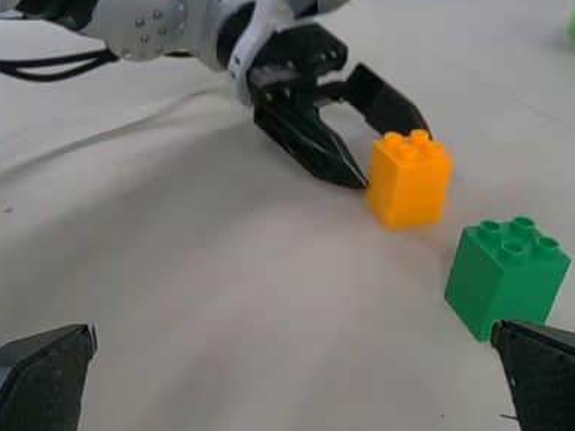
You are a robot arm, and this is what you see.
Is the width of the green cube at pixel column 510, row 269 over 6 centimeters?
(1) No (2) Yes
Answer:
(1)
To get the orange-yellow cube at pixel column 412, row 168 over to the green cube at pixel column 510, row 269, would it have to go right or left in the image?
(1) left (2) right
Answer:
(2)
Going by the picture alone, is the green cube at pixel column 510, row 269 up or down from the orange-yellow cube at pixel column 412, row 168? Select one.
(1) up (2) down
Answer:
(2)
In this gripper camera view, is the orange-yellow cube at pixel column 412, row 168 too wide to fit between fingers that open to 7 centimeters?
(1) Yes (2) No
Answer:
(2)
